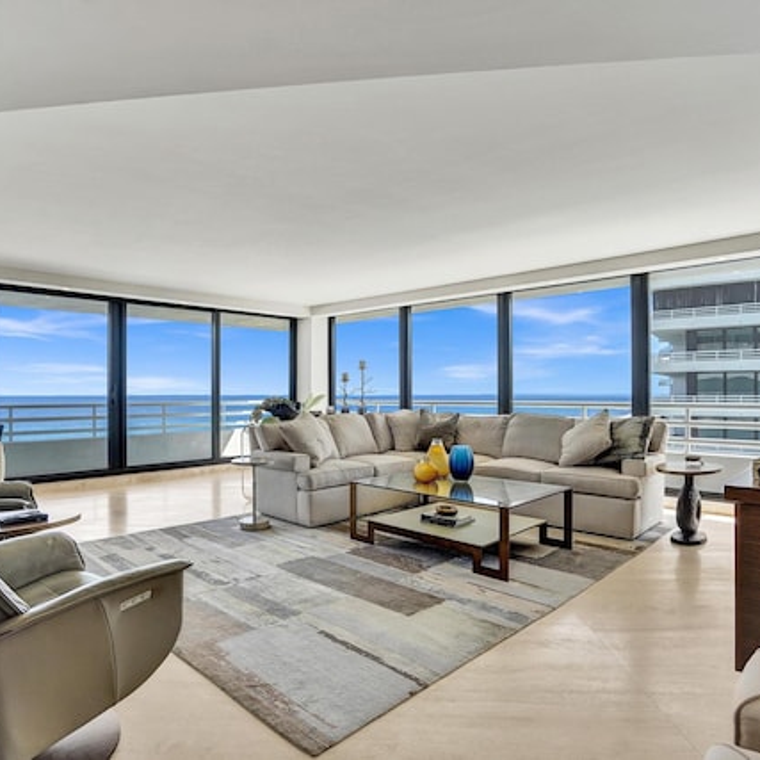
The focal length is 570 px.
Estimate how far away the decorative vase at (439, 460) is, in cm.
423.0
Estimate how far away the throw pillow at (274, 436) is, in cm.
506.6
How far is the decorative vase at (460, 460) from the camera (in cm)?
422.7
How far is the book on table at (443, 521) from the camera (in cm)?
392.2
